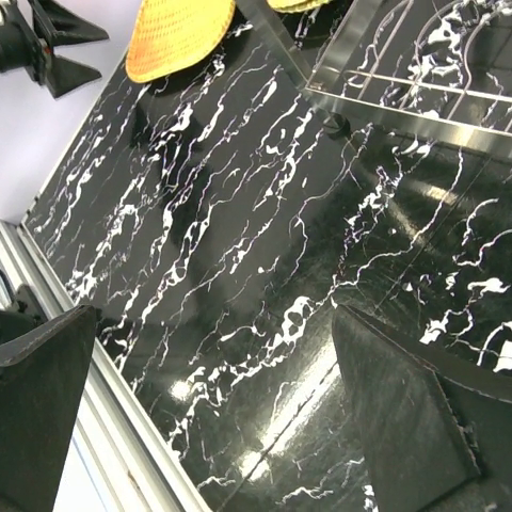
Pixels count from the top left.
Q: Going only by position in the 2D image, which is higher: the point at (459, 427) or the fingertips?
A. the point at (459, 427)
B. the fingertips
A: B
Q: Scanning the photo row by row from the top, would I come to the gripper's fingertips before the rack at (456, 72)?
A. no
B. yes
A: A
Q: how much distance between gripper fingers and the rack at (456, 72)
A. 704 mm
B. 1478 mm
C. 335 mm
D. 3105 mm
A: C
